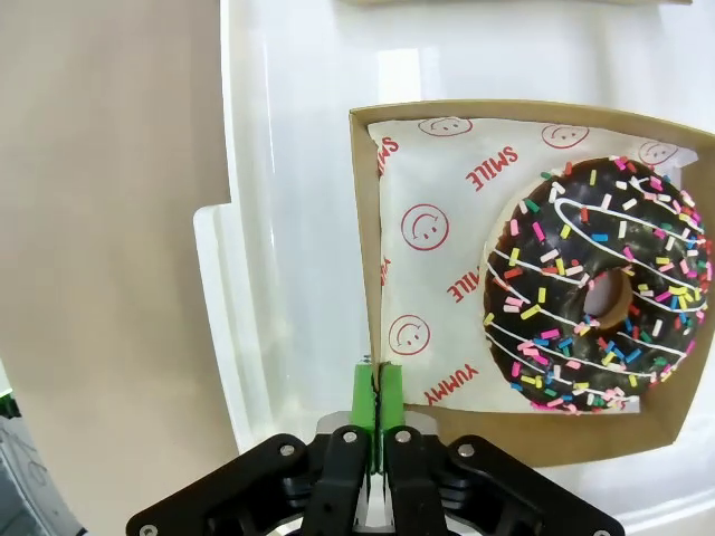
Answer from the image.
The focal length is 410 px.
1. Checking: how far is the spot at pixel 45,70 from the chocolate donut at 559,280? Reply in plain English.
roughly 27.7 centimetres
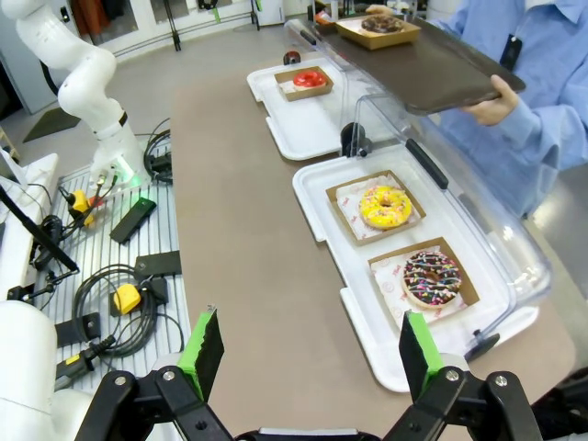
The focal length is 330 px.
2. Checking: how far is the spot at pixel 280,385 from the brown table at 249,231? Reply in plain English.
roughly 28.5 centimetres
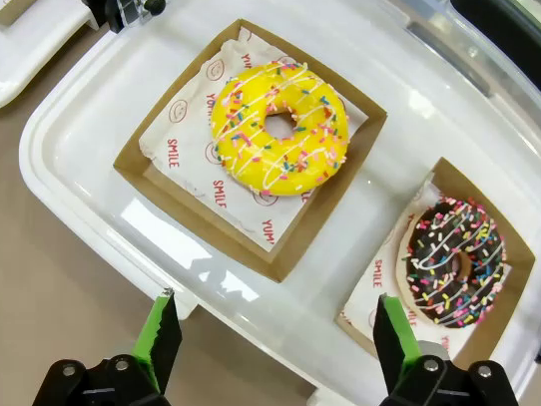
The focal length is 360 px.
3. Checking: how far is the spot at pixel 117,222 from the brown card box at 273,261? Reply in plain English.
roughly 10.9 centimetres
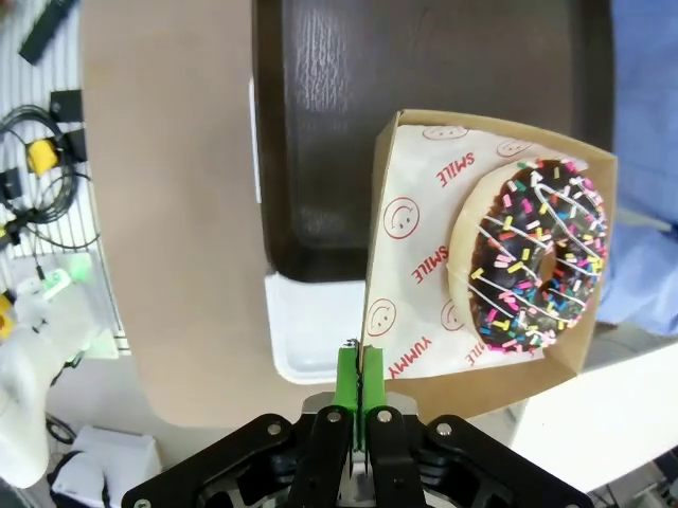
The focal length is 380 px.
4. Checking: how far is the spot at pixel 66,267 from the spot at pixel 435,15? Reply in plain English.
roughly 76.8 centimetres
